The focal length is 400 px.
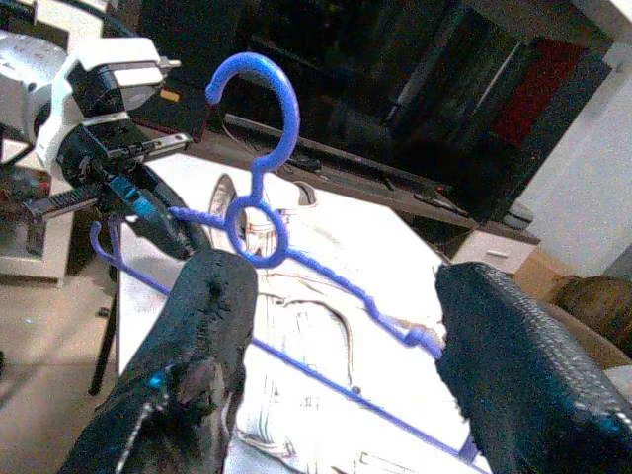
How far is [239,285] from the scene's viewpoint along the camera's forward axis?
8.6 cm

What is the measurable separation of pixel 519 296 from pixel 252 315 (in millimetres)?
55

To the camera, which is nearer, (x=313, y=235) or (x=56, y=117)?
(x=56, y=117)

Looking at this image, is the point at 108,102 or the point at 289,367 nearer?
the point at 108,102

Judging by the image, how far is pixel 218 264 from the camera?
0.087 m

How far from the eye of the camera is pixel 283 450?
0.313 meters

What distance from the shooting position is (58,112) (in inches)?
10.61

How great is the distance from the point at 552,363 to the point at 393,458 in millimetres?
317

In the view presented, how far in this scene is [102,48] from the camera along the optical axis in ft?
0.803

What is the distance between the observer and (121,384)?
0.199 feet

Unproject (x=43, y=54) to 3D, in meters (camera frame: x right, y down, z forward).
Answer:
(-0.205, -0.134, 0.304)

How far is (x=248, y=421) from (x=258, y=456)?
0.089 ft

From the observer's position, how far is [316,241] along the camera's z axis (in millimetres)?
669

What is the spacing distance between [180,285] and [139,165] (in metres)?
0.259

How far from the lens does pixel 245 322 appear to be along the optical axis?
0.268ft

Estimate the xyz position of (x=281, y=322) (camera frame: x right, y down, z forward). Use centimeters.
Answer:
(-3.5, 9.4, 42.1)

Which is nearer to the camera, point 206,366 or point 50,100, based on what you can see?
point 206,366

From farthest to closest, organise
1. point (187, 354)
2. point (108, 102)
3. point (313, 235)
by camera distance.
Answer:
point (313, 235) → point (108, 102) → point (187, 354)

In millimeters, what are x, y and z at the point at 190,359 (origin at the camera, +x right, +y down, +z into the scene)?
(-19, 19, 61)

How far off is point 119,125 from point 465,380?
29.5cm

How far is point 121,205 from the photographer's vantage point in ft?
0.939

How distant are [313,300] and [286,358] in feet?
0.335

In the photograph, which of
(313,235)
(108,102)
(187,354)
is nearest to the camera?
(187,354)
